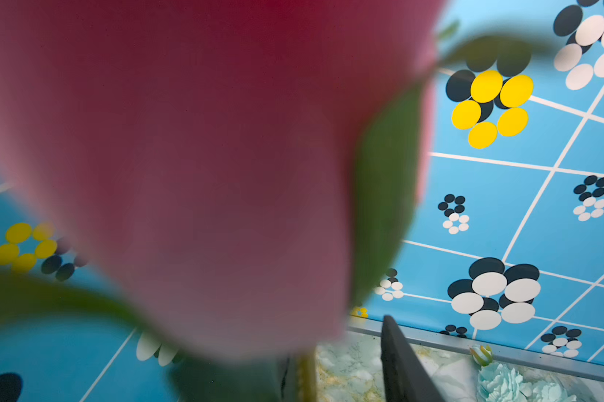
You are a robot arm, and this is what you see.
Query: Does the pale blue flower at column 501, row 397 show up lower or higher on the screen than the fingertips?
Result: lower
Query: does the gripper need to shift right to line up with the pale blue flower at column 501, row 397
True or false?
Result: true
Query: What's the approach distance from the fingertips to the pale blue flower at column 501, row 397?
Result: 13.2 cm
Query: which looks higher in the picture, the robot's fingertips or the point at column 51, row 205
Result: the point at column 51, row 205
